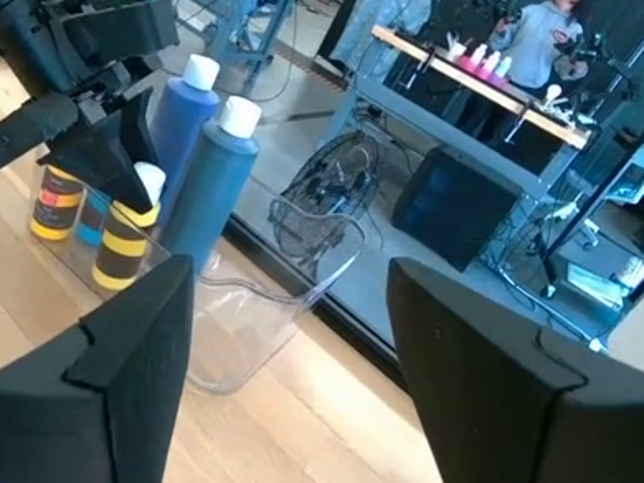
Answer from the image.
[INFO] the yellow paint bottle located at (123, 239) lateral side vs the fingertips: Left
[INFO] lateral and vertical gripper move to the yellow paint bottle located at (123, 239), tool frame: 0.100 m left; 0.115 m down
